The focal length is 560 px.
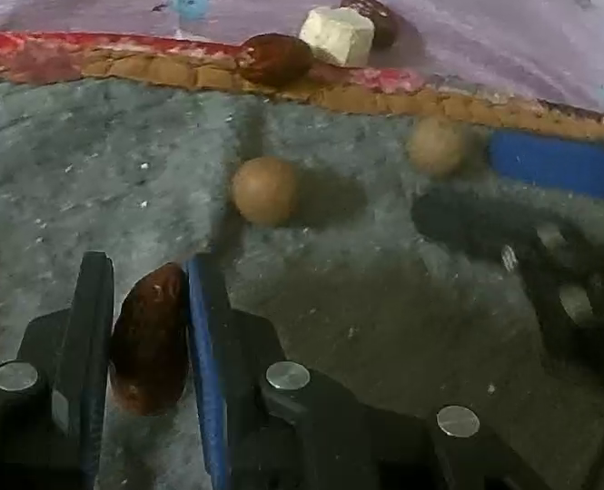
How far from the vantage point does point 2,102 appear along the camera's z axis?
0.156 metres

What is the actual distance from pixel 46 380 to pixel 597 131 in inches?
10.29

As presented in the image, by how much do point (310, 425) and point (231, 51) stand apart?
153mm

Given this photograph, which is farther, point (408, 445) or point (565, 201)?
point (565, 201)

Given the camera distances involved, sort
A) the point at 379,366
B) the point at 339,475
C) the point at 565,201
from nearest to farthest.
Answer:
the point at 339,475
the point at 379,366
the point at 565,201

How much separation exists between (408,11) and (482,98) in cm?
5.3

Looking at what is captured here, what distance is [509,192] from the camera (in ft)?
0.704

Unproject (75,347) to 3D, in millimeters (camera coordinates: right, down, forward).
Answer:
(-36, 18, 85)

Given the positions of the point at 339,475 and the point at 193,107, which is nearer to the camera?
the point at 339,475

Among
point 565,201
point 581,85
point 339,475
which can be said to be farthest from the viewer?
point 581,85

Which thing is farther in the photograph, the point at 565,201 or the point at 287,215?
the point at 565,201

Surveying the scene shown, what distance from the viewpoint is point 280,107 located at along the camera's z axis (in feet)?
0.630

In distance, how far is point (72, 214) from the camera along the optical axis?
0.152 meters

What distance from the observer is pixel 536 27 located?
0.296 metres

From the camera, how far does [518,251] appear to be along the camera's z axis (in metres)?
0.142

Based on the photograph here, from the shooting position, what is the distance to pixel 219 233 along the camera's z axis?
0.164 m

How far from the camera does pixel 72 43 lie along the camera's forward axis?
17.3 centimetres

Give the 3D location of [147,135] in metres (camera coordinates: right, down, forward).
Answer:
(-0.049, -0.035, 0.171)

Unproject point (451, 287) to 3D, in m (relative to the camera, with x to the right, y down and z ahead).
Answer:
(0.052, 0.016, 0.188)

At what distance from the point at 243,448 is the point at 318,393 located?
1.4 centimetres

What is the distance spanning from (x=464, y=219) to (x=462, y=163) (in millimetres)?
61

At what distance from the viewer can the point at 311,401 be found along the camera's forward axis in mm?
82

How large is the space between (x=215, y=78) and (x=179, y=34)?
0.034 meters
